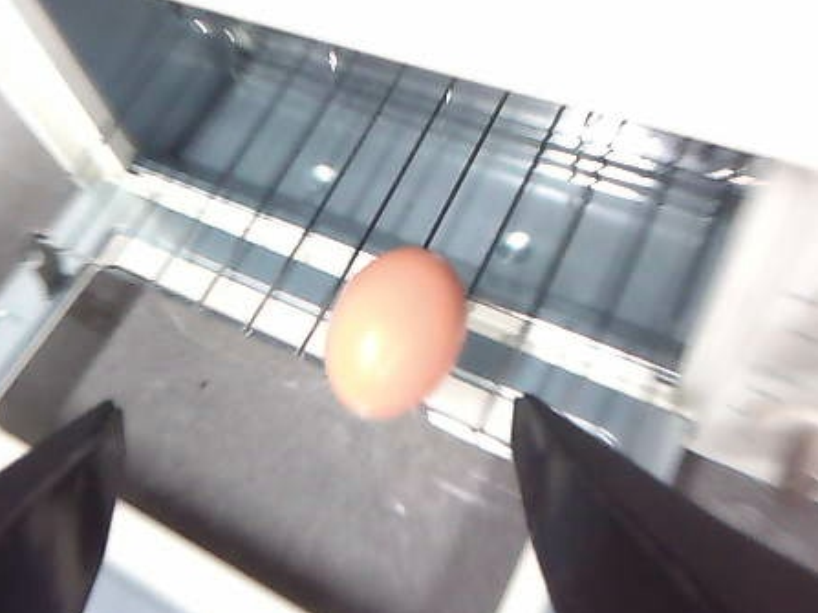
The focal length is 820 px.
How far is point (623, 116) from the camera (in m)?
0.18
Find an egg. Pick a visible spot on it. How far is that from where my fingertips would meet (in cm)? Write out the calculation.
Where the fingertips would meet: pixel (323, 424), depth ≈ 12.3 cm
Egg: pixel (398, 321), depth ≈ 27.7 cm
Forward = object depth - fingertip depth = 27.7 - 12.3 = 15.4 cm
Right of the fingertips ≈ 2.6 cm
Down from the fingertips ≈ 0.2 cm
Straight-line distance = √(forward² + right² + down²) = √(15.4² + 2.6² + 0.2²) = 15.6 cm
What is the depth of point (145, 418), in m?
0.38
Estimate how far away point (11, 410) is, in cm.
39.9
